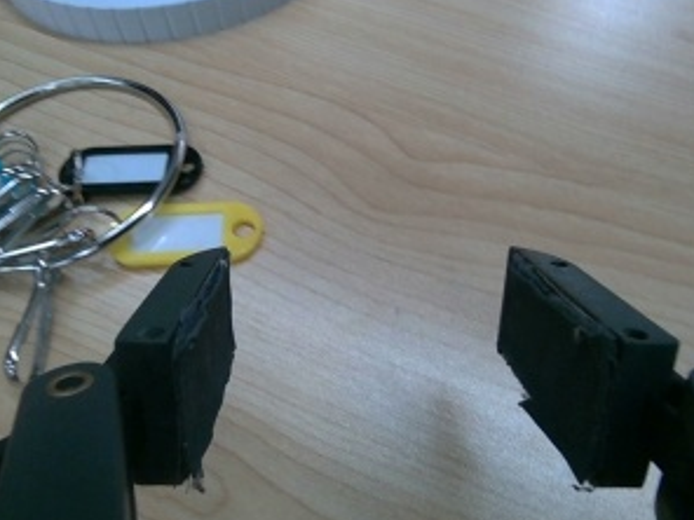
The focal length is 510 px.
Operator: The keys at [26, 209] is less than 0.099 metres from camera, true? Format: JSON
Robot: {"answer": false}
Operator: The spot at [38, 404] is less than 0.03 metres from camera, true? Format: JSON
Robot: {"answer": false}
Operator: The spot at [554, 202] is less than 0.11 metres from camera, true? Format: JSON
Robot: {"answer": false}
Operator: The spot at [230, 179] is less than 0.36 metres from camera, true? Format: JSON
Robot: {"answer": true}
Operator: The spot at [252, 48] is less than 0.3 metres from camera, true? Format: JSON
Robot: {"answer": true}
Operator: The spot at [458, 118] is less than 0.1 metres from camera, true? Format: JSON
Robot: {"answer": false}
